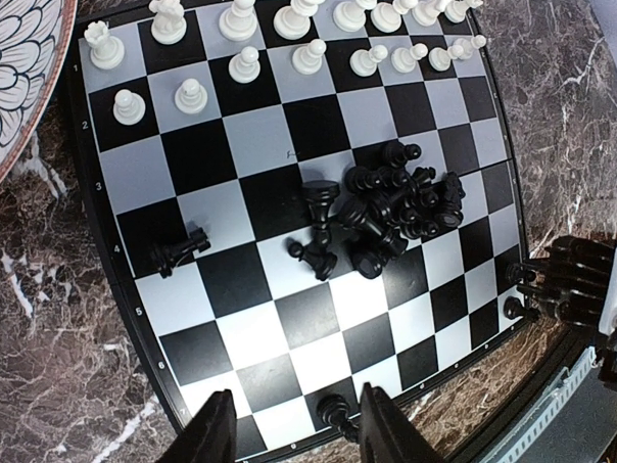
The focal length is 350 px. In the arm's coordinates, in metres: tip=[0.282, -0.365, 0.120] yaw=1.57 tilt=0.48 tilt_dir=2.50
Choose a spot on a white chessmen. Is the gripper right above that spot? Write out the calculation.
White chessmen: pixel (106, 54)
Going straight down, the gripper lands at: (246, 319)
Offset right in the image ≈ -0.069 m
Offset up in the image ≈ 0.133 m
Image right, in the arm's axes = (cos(yaw), sin(yaw)) = (cos(1.57), sin(1.57)) = (0.001, 1.000)
Image up, in the arm's axes = (-sin(yaw), cos(yaw)) = (-1.000, 0.001)
Move = offset right × image right + offset up × image up = -0.069 × (0.001, 1.000) + 0.133 × (-1.000, 0.001) = (-0.133, -0.069) m
Goal = tip + move = (0.282, -0.365) + (-0.133, -0.069) = (0.149, -0.434) m
Length of the move = √((-0.133)² + (-0.069)²) = 0.150 m
Lined up (within 0.02 m)? 0.150 ≥ 0.02, so no
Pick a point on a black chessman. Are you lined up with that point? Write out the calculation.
Black chessman: pixel (165, 256)
Going straight down, the gripper lands at: (246, 319)
Offset right in the image ≈ -0.038 m
Offset up in the image ≈ 0.036 m
Image right, in the arm's axes = (cos(yaw), sin(yaw)) = (cos(1.57), sin(1.57)) = (0.001, 1.000)
Image up, in the arm's axes = (-sin(yaw), cos(yaw)) = (-1.000, 0.001)
Move = offset right × image right + offset up × image up = -0.038 × (0.001, 1.000) + 0.036 × (-1.000, 0.001) = (-0.036, -0.038) m
Goal = tip + move = (0.282, -0.365) + (-0.036, -0.038) = (0.246, -0.403) m
Length of the move = √((-0.036)² + (-0.038)²) = 0.052 m
Lined up (within 0.02 m)? 0.052 ≥ 0.02, so no
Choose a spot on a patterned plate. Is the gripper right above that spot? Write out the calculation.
Patterned plate: pixel (22, 10)
Going straight down, the gripper lands at: (246, 319)
Offset right in the image ≈ -0.132 m
Offset up in the image ≈ 0.174 m
Image right, in the arm's axes = (cos(yaw), sin(yaw)) = (cos(1.57), sin(1.57)) = (0.001, 1.000)
Image up, in the arm's axes = (-sin(yaw), cos(yaw)) = (-1.000, 0.001)
Move = offset right × image right + offset up × image up = -0.132 × (0.001, 1.000) + 0.174 × (-1.000, 0.001) = (-0.174, -0.132) m
Goal = tip + move = (0.282, -0.365) + (-0.174, -0.132) = (0.108, -0.497) m
Length of the move = √((-0.174)² + (-0.132)²) = 0.218 m
Lined up (within 0.02 m)? 0.218 ≥ 0.02, so no
